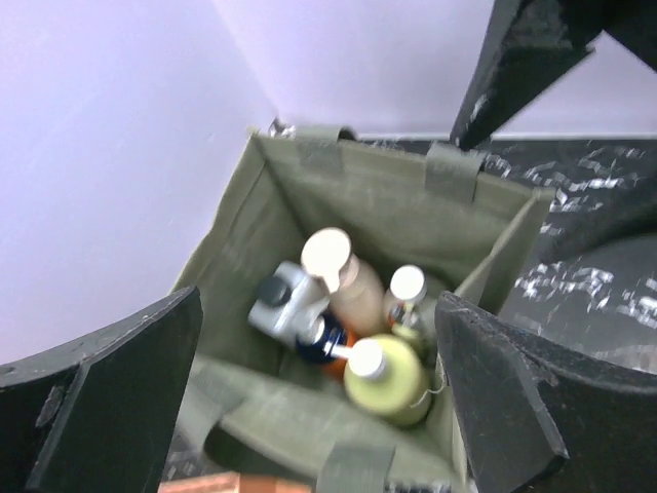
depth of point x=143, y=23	56.3 cm.
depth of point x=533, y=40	16.8 cm.
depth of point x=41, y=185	48.0 cm.
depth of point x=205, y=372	28.1 cm.
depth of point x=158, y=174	62.1 cm.
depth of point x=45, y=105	47.4 cm.
